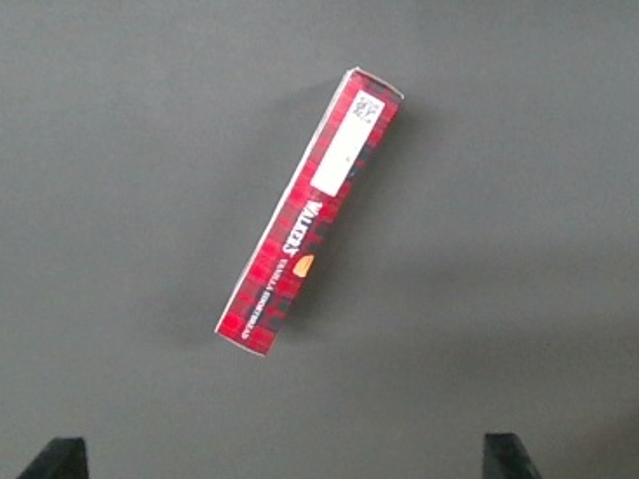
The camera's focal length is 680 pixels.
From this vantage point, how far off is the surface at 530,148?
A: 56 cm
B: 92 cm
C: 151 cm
A
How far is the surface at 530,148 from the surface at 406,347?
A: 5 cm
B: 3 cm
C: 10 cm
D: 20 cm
D
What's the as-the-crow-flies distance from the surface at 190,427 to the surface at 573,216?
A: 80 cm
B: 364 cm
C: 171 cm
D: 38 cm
D
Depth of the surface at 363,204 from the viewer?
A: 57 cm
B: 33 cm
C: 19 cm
A
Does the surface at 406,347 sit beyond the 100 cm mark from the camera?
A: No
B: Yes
A
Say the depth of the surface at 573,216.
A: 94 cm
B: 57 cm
B
